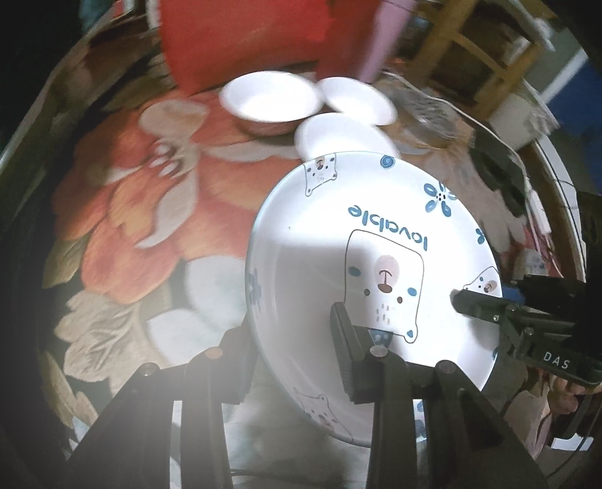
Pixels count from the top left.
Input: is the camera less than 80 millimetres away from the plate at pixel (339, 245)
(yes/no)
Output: No
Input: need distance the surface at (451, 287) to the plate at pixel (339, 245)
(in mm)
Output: 100 millimetres
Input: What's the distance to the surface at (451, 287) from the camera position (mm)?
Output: 152 millimetres
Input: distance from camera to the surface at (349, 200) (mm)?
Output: 158 millimetres
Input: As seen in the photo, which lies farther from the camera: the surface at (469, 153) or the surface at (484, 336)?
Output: The surface at (469, 153)
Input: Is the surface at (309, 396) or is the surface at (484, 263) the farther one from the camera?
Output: The surface at (484, 263)
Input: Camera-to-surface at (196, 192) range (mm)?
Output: 219 millimetres
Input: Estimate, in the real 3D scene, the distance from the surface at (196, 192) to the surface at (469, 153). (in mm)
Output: 522 millimetres
